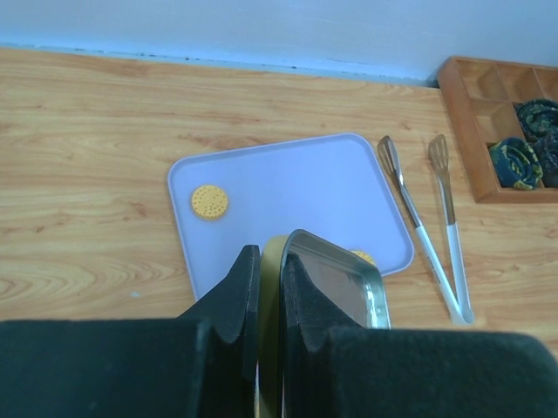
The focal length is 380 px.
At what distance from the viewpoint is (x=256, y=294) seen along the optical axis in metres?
0.10

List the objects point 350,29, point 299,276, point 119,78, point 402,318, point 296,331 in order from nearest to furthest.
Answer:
1. point 296,331
2. point 299,276
3. point 402,318
4. point 119,78
5. point 350,29

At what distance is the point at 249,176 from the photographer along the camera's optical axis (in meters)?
0.52

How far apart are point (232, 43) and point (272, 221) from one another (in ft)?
0.95

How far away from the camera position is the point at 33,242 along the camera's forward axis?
42.7cm

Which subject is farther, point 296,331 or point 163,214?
point 163,214

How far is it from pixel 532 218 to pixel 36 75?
2.580 feet

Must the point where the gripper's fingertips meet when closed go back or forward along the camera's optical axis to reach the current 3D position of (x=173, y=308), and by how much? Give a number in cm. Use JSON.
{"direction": "forward", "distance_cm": 28.8}

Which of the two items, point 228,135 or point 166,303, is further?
point 228,135

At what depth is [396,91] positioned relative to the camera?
0.66m

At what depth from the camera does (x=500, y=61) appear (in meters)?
0.68

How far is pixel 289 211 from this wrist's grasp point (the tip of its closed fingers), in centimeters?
36.8

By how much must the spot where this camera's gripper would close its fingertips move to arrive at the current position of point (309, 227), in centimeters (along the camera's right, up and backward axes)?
(4.4, -0.6, -36.6)

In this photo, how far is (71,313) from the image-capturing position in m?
0.41

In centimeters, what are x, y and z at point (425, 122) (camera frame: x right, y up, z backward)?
(25.1, 14.8, -64.7)

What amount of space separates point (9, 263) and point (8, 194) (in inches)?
3.36

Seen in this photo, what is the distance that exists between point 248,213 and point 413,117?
346mm

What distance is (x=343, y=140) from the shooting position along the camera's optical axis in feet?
1.92

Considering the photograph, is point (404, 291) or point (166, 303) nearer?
point (166, 303)

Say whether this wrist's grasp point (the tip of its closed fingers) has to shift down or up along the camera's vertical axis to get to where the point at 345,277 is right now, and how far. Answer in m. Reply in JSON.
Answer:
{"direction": "down", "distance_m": 0.026}

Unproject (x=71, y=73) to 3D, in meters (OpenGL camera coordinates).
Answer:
(-0.291, 0.190, -0.522)

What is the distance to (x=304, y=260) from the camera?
0.18m

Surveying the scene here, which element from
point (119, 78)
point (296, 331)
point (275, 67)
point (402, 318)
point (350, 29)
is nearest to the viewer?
point (296, 331)

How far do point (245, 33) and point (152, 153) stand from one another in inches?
9.17

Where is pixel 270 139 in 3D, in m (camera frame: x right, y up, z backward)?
(-0.013, 0.102, -0.559)

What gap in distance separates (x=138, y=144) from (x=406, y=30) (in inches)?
17.63

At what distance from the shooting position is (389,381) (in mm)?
30
